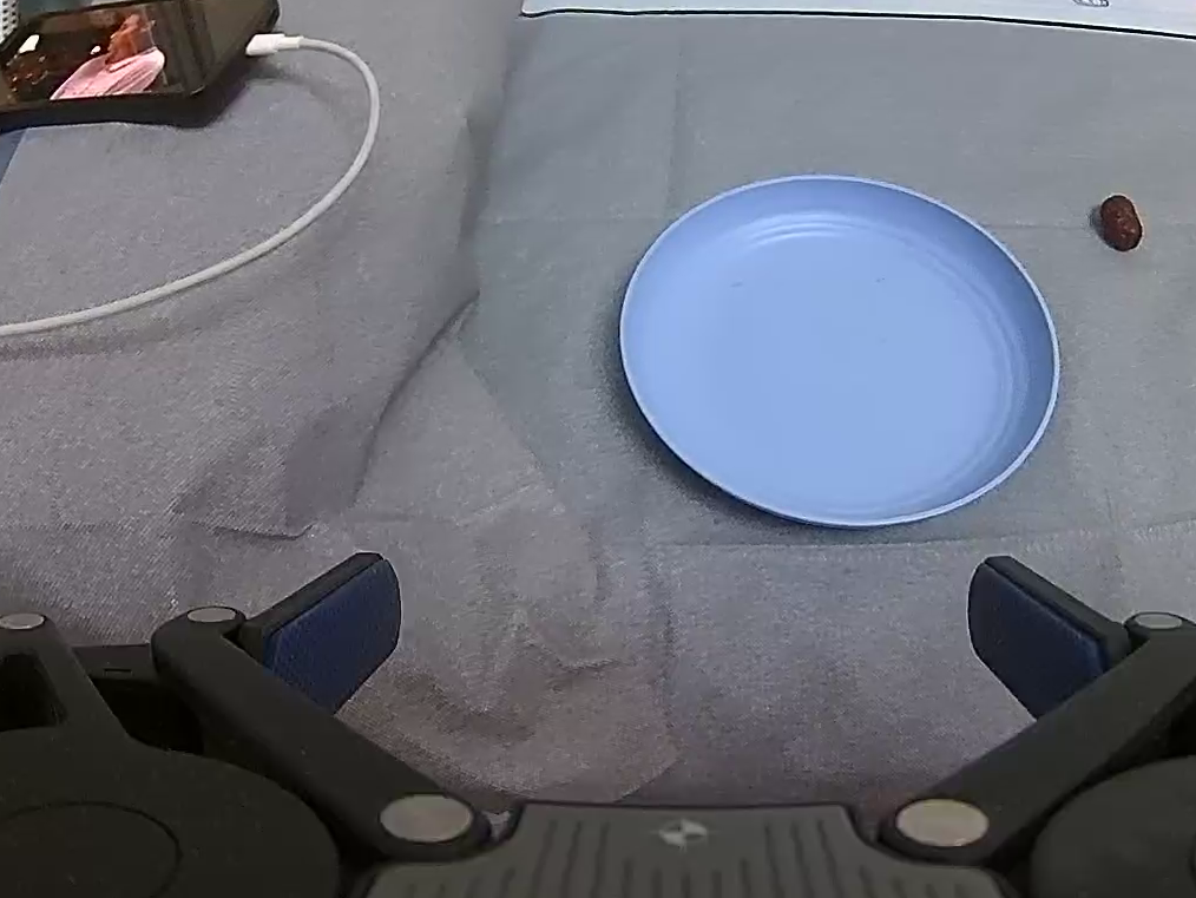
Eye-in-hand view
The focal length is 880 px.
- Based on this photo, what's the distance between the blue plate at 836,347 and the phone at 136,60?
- Roughly 33.5 cm
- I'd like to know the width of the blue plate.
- Roughly 19.8 cm
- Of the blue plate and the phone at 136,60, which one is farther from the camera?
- The blue plate
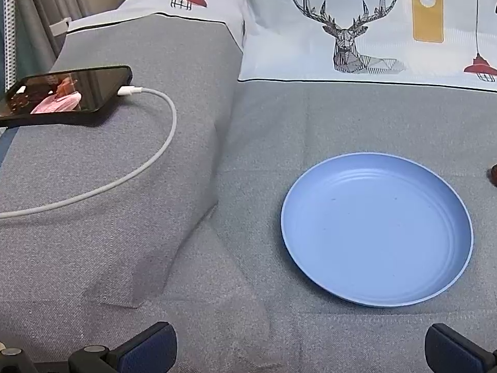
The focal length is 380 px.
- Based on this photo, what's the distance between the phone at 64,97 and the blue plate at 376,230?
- Roughly 34.1 cm
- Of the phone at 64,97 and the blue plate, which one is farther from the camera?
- The blue plate
